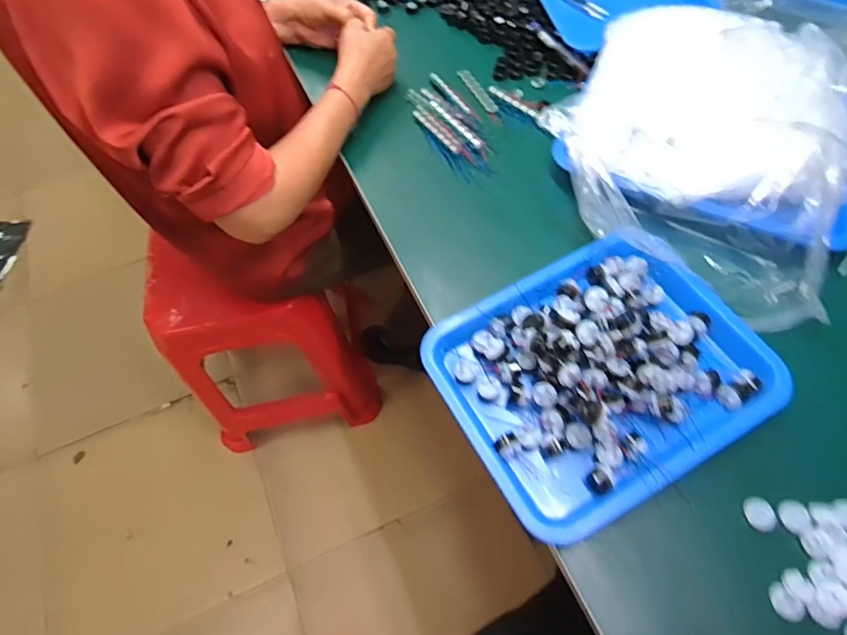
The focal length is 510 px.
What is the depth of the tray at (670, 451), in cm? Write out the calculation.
Edge pixels: (478, 456), (720, 298)
Physical size ≈ 26.9 cm
Size in the image = √((720 − 478)² + (456 − 298)²) = 289 px
Distance from the camera = focal length × physical size ÷ size in the image = 510 × 26.9 ÷ 289 = 47.5 cm
